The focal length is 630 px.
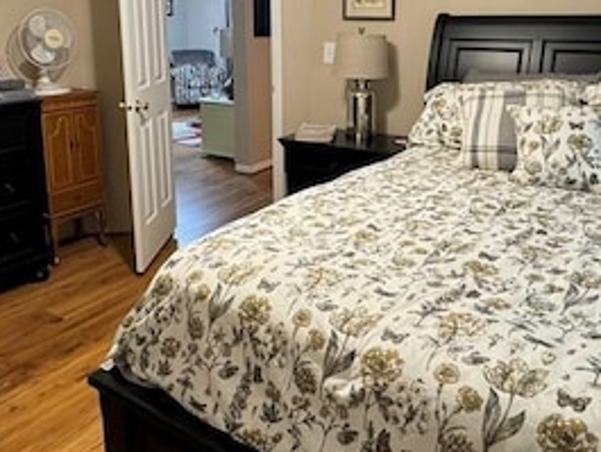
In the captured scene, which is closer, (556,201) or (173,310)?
(173,310)

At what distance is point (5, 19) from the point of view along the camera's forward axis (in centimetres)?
323

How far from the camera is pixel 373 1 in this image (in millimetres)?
3400

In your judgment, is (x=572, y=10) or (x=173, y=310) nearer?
(x=173, y=310)

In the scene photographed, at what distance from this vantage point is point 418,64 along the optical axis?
3.44 meters

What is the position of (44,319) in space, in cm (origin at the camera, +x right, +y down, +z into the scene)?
(-118, 40, 300)

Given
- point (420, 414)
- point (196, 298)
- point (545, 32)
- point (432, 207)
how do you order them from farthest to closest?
point (545, 32) > point (432, 207) > point (196, 298) > point (420, 414)

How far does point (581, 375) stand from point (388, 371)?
1.09 feet

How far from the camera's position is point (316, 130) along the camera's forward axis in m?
3.53

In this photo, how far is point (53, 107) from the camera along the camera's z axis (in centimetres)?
325

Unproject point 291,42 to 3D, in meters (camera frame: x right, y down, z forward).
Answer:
(-0.06, -1.12, 3.64)

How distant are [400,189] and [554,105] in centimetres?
72

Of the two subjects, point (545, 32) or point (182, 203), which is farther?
point (182, 203)

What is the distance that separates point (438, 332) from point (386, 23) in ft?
8.37

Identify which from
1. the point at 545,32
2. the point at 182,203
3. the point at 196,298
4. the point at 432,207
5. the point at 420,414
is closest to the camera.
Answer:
the point at 420,414

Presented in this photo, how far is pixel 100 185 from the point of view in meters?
3.67

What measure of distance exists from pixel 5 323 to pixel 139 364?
159 centimetres

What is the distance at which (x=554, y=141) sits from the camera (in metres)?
2.24

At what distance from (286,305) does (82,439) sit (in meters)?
1.23

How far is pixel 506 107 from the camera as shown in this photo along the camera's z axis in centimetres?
247

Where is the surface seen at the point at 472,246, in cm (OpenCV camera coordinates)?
(46, 4, 169)

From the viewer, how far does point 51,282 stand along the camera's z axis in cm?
334

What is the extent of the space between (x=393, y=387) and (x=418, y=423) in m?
0.07
